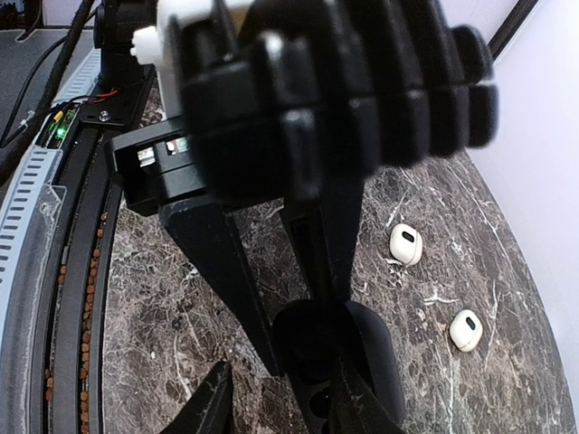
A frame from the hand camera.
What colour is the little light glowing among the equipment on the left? The little light is green.
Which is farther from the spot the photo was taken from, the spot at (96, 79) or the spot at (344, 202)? The spot at (96, 79).
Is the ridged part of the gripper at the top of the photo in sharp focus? No, the ridged part at the top looks blurry.
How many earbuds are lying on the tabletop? Two earbuds.
